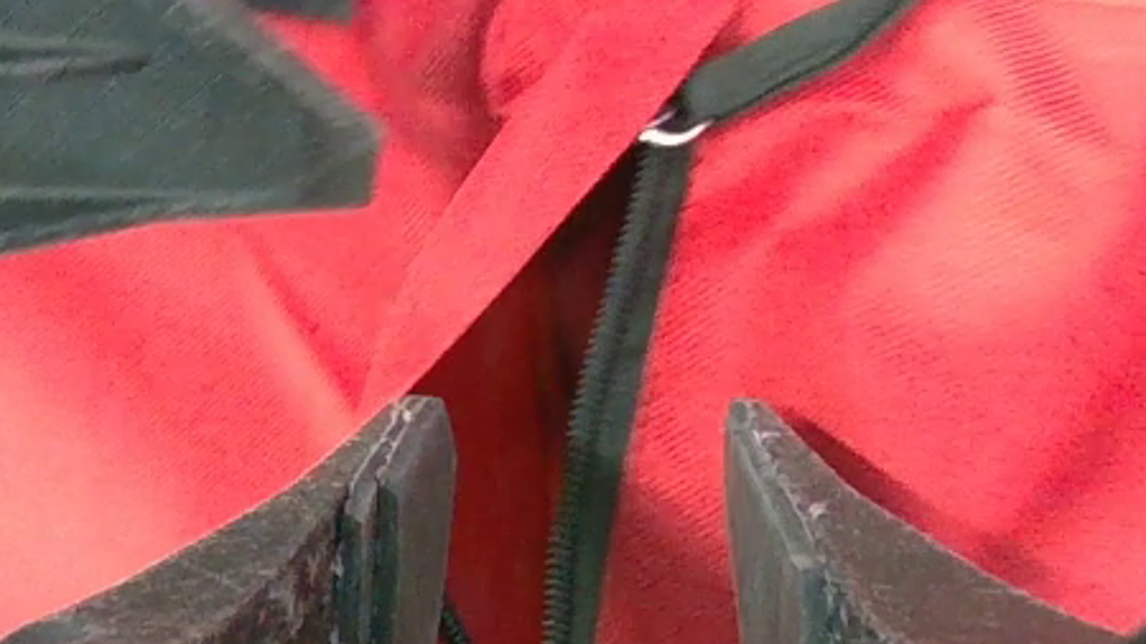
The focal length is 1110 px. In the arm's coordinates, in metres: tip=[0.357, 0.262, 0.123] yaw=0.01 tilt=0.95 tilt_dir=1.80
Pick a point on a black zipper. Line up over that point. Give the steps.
Black zipper: at (607, 352)
Spot straight below the gripper: (617, 414)
Gap right in the picture ≈ -0.002 m
Gap up in the picture ≈ 0.009 m
Picture right, in the arm's axes = (cos(yaw), sin(yaw)) = (cos(0.01), sin(0.01)) = (1.000, 0.010)
Picture up, in the arm's axes = (-sin(yaw), cos(yaw)) = (-0.010, 1.000)
Move = gap right * picture right + gap up * picture up = -0.002 * (1.000, 0.010) + 0.009 * (-0.010, 1.000) = (-0.002, 0.009) m
Target = tip + move = (0.357, 0.262) + (-0.002, 0.009) = (0.355, 0.271) m
Length of the move = sqrt((-0.002)^2 + 0.009^2) = 0.009 m
Already lined up (within 0.02 m)? 0.009 < 0.02, so yes
